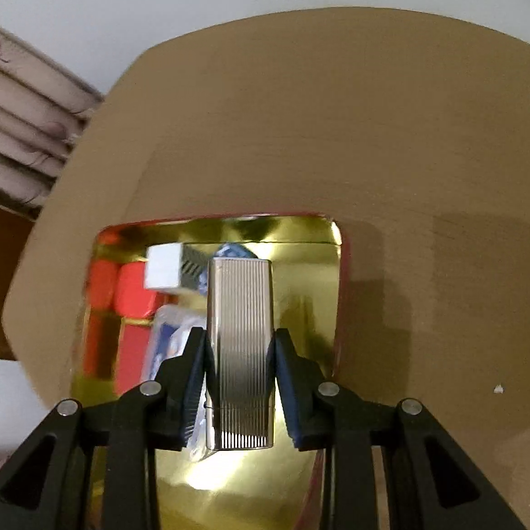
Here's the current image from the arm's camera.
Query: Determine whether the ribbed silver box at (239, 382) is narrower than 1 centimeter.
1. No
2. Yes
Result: 1.
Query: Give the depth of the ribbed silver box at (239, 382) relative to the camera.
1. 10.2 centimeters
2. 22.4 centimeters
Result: 1.
